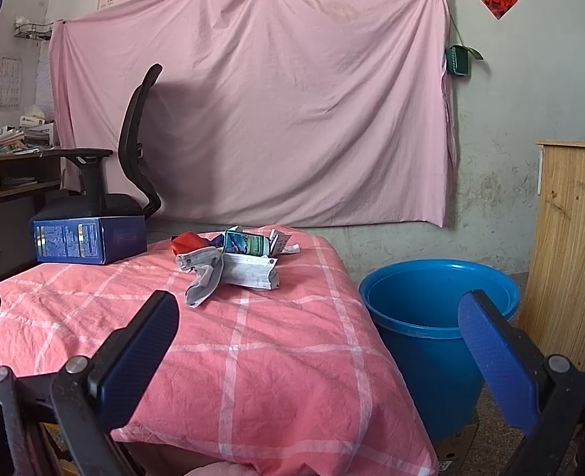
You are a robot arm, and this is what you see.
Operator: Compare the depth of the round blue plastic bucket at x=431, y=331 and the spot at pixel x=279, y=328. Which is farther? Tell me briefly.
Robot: My answer is the round blue plastic bucket at x=431, y=331.
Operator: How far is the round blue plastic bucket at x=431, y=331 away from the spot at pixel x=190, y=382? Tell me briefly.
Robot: The distance is about 287 millimetres.
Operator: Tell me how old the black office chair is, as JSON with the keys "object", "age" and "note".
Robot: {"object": "black office chair", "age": null, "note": "The chair's age can't be told from the photo."}
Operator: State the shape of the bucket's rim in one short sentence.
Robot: The bucket's rim is round.
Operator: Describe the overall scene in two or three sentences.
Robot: A table covered with a pink checked cloth holds a small pile of crumpled wrappers and packaging, with a blue box and a black office chair at the left. A large blue plastic bucket stands to the right of the table, next to a piece of light wooden furniture. Behind them, a pink cloth hangs on a worn, pale wall, and the gripper's dark fingers reach in from both sides.
